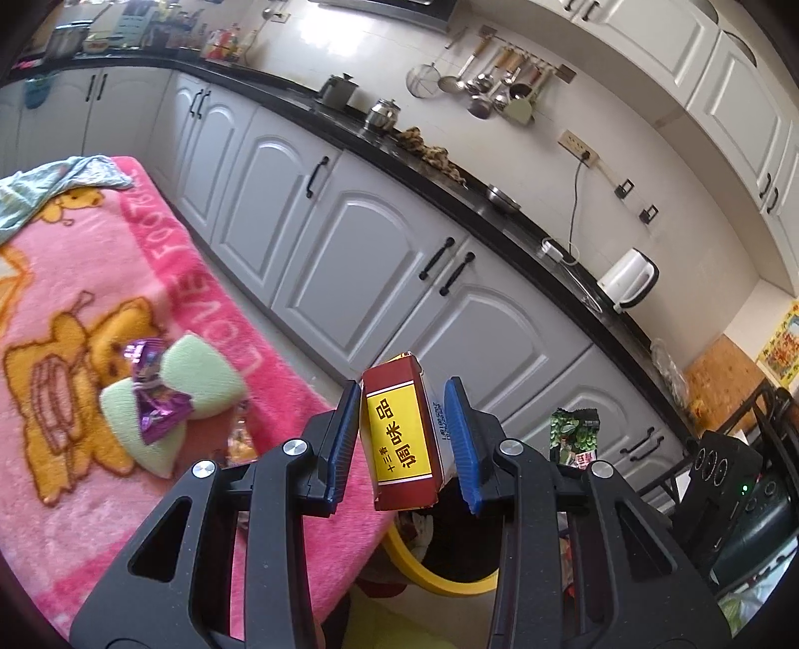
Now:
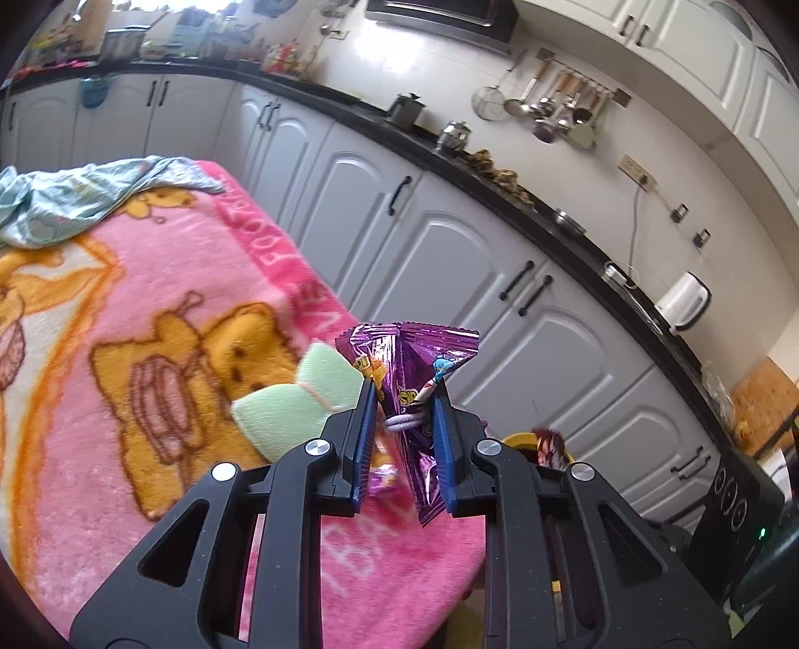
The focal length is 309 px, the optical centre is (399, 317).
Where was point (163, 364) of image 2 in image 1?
[56, 362]
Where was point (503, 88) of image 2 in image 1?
[438, 65]
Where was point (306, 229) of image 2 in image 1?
[231, 217]
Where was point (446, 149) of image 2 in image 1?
[374, 127]
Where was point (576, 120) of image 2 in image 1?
[513, 95]
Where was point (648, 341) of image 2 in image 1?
[584, 320]
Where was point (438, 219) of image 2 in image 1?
[355, 199]
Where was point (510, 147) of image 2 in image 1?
[442, 124]
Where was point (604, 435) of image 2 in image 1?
[543, 417]
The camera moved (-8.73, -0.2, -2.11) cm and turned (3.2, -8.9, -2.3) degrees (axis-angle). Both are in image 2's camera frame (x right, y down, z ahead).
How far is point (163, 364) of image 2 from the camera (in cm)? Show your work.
In image 1: (56, 362)
Lens distortion: too large to triangulate
Estimated depth: about 20.6 cm
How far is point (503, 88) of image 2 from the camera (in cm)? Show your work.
In image 1: (438, 65)
Lens distortion: too large to triangulate
Estimated depth: about 100.2 cm
